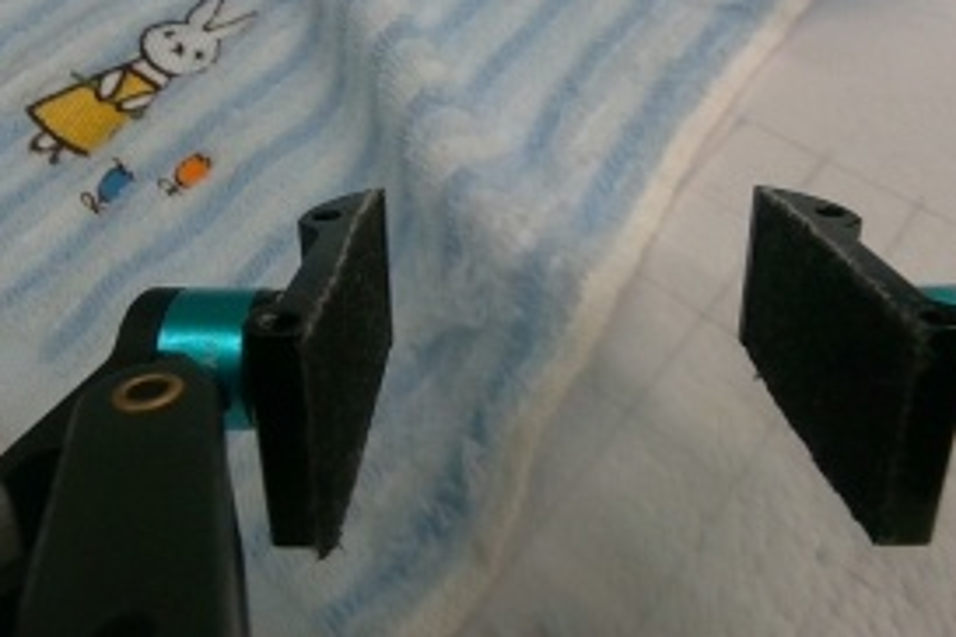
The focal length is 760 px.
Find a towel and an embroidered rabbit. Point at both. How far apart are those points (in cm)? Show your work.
Towel: pixel (215, 12), depth ≈ 19.5 cm
Embroidered rabbit: pixel (89, 106), depth ≈ 17.6 cm
Difference across the image ≈ 3.5 cm
Depth difference = 19.5 - 17.6 = 1.9 cm
Distance = √(difference across the image² + depth difference²) = √(3.5² + 1.9²) = 4.0 cm
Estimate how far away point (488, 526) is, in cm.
11.6
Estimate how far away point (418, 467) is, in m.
0.122
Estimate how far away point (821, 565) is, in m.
0.111
